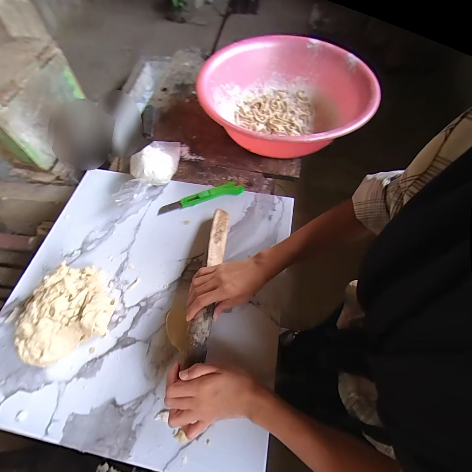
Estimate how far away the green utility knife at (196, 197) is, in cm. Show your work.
Edges: (159, 209), (244, 187)
True size parallel to the image plane ~ 19.8 cm
Size in pixels = sqrt((244 - 159)**2 + (209 - 187)**2) = 88 px
Focal length ~ 240 px
Distance = focal length * true size / size in pixels = 240 * 19.8 / 88 = 54.0 cm
